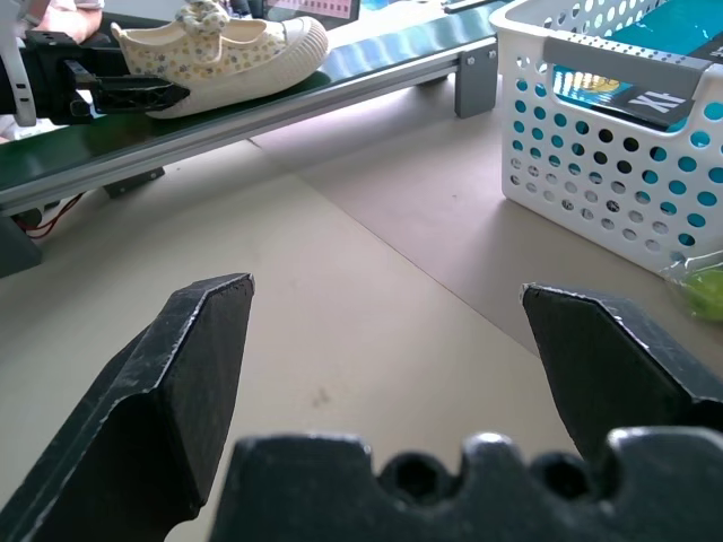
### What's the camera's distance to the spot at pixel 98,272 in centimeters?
36.3

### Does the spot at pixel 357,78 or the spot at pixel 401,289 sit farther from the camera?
spot at pixel 357,78

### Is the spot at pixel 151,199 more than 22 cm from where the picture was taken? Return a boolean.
true

